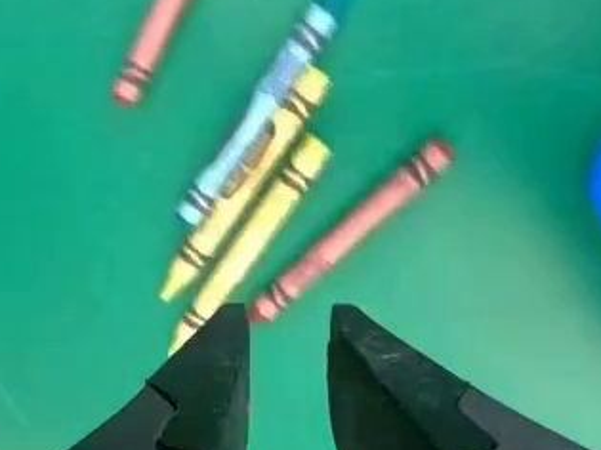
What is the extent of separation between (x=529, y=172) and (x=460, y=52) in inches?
1.60

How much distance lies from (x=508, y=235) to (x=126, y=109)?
0.127m

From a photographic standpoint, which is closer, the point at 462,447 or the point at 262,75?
the point at 462,447

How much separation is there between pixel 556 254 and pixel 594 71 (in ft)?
0.176

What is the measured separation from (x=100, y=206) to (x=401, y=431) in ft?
0.530

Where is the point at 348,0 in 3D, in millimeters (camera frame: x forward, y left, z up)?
(183, -13, 65)

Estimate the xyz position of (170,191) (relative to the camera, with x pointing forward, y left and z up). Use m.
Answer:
(0.205, 0.044, 0.011)

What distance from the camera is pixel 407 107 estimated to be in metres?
0.189

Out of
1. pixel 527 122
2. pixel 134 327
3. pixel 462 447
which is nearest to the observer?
pixel 462 447

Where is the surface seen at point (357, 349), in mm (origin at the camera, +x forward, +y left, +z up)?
(88, -8, -17)

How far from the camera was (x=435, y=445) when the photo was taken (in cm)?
6.5

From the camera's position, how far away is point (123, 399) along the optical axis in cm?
23.0

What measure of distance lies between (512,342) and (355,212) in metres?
0.066

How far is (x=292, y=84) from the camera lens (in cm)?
18.5

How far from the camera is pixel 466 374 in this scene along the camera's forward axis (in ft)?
0.686

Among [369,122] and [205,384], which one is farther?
[369,122]

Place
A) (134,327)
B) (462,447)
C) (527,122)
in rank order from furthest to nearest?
1. (134,327)
2. (527,122)
3. (462,447)

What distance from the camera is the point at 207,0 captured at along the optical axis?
18.8cm

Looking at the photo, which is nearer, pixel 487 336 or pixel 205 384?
pixel 205 384

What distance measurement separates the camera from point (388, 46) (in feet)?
0.607

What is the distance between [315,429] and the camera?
0.222m

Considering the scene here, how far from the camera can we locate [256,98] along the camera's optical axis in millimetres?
188

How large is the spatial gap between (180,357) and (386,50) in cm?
13.1
